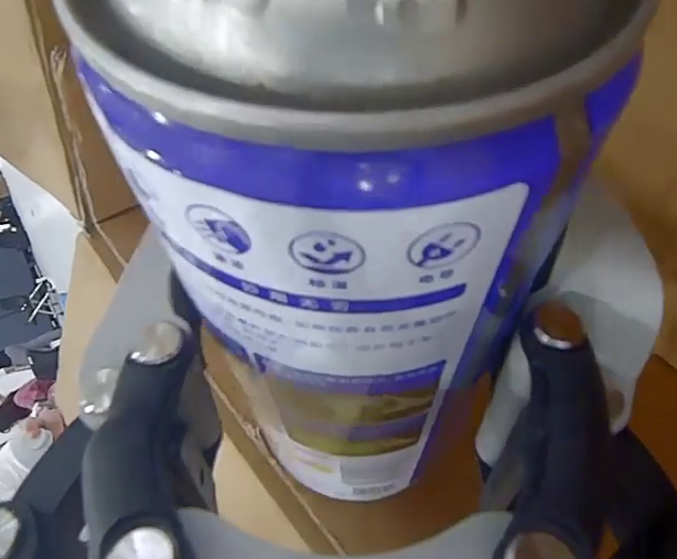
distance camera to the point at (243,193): 5.4cm
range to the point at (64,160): 22.0cm
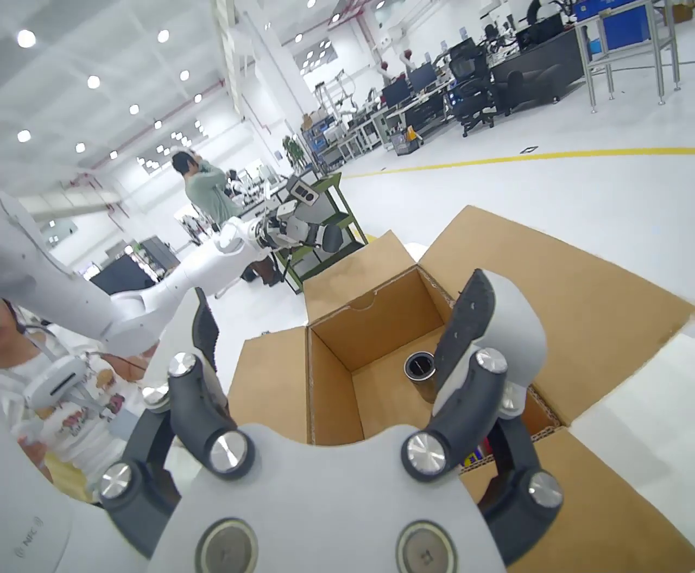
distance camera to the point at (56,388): 61.4cm
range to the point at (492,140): 309.2cm
